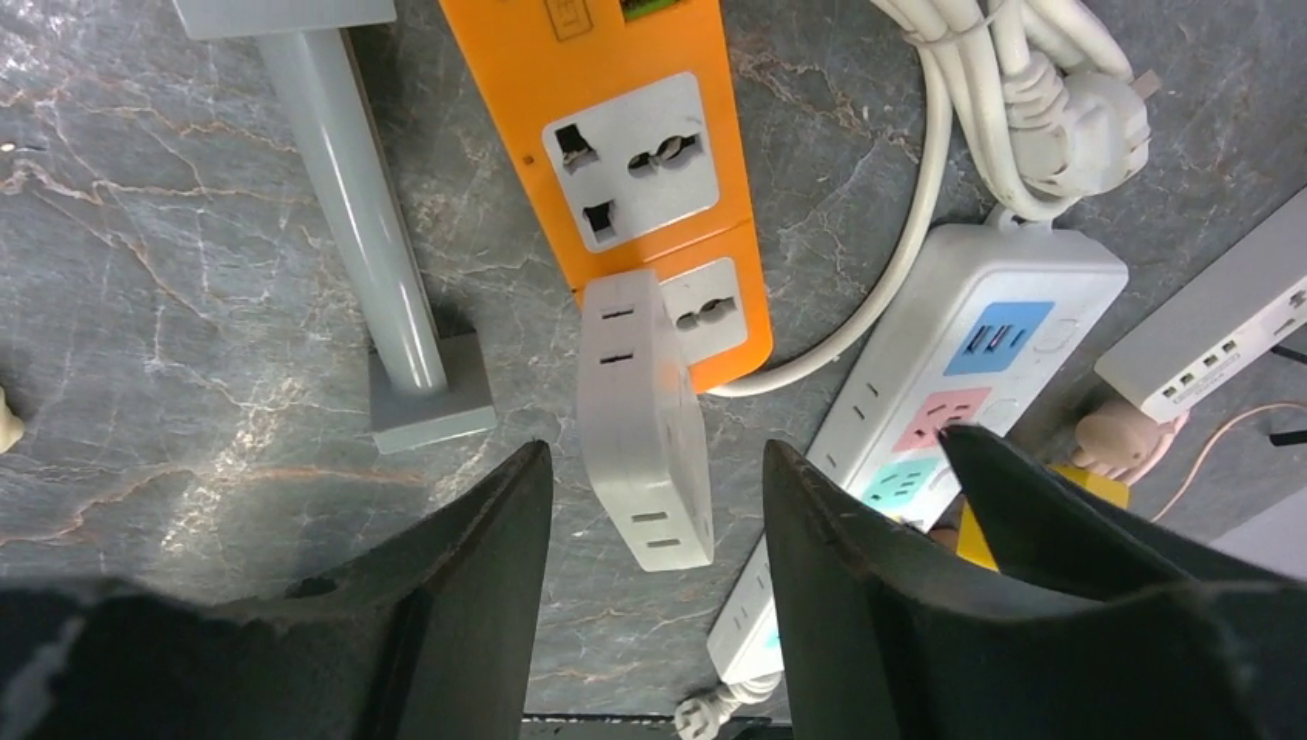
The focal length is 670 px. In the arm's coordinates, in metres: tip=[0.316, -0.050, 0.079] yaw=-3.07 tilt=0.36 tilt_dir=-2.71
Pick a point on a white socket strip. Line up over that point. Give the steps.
White socket strip: pixel (1232, 315)
Going straight down, the gripper lands at: (655, 455)
Gap right in the picture ≈ 0.293 m
Gap up in the picture ≈ -0.073 m (as if seen from straight overhead; perspective puts the point's pixel above the landing spot)
Picture right, in the arm's axes = (cos(yaw), sin(yaw)) = (cos(-3.07), sin(-3.07)) = (-0.997, -0.072)
Picture up, in the arm's axes = (-sin(yaw), cos(yaw)) = (0.072, -0.997)
Move = gap right × picture right + gap up × picture up = 0.293 × (-0.997, -0.072) + (-0.073) × (0.072, -0.997) = (-0.297, 0.052) m
Target = tip + move = (0.316, -0.050) + (-0.297, 0.052) = (0.019, 0.002) m
Length of the move = √((-0.297)² + 0.052²) = 0.302 m
Lined up to begin with (within 0.02 m)? 0.302 ≥ 0.02, so no
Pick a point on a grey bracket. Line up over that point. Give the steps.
Grey bracket: pixel (433, 407)
Going straight down, the gripper lands at: (655, 455)
Gap right in the picture ≈ -0.047 m
Gap up in the picture ≈ -0.012 m (as if seen from straight overhead; perspective puts the point's pixel above the landing spot)
Picture right, in the arm's axes = (cos(yaw), sin(yaw)) = (cos(-3.07), sin(-3.07)) = (-0.997, -0.072)
Picture up, in the arm's axes = (-sin(yaw), cos(yaw)) = (0.072, -0.997)
Move = gap right × picture right + gap up × picture up = -0.047 × (-0.997, -0.072) + (-0.012) × (0.072, -0.997) = (0.046, 0.015) m
Target = tip + move = (0.316, -0.050) + (0.046, 0.015) = (0.362, -0.035) m
Length of the move = √(0.046² + 0.015²) = 0.048 m
Lined up to begin with (within 0.02 m)? 0.048 ≥ 0.02, so no
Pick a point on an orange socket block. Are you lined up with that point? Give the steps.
Orange socket block: pixel (560, 54)
Going straight down, the gripper lands at: (655, 455)
Gap right in the picture ≈ -0.005 m
Gap up in the picture ≈ 0.075 m
Picture right, in the arm's axes = (cos(yaw), sin(yaw)) = (cos(-3.07), sin(-3.07)) = (-0.997, -0.072)
Picture up, in the arm's axes = (-sin(yaw), cos(yaw)) = (0.072, -0.997)
Move = gap right × picture right + gap up × picture up = -0.005 × (-0.997, -0.072) + 0.075 × (0.072, -0.997) = (0.010, -0.074) m
Target = tip + move = (0.316, -0.050) + (0.010, -0.074) = (0.326, -0.124) m
Length of the move = √(0.010² + (-0.074)²) = 0.075 m
Lined up (within 0.02 m)? 0.075 ≥ 0.02, so no
